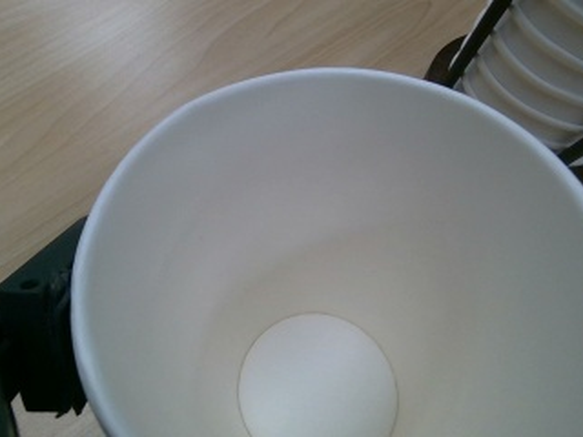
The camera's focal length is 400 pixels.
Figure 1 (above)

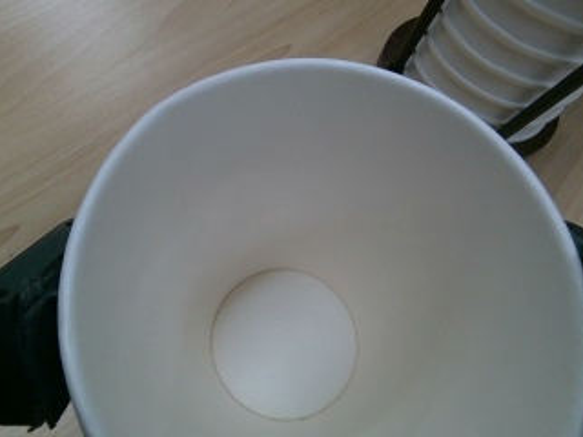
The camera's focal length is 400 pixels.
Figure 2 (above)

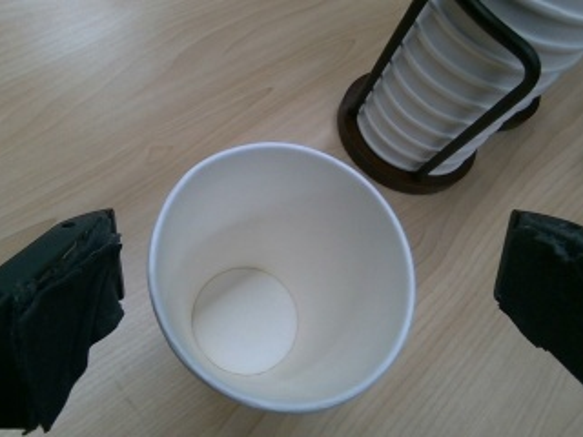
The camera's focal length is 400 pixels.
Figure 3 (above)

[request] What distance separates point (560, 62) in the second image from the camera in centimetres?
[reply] About 16.3 cm.
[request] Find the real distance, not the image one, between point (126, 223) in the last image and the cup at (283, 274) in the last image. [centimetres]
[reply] About 9.8 cm.
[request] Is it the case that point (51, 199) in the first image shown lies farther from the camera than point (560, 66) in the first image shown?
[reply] Yes.
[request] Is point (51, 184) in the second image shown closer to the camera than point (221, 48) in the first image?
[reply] Yes.
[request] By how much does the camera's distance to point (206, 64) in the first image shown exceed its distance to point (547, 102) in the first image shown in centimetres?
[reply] About 6.0 cm.
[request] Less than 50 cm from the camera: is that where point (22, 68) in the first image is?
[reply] Yes.
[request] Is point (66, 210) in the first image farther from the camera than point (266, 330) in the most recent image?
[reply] No.
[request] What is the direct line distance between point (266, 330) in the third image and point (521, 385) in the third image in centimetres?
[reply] About 15.8 cm.
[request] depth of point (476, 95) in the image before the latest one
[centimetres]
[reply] About 18.9 cm.
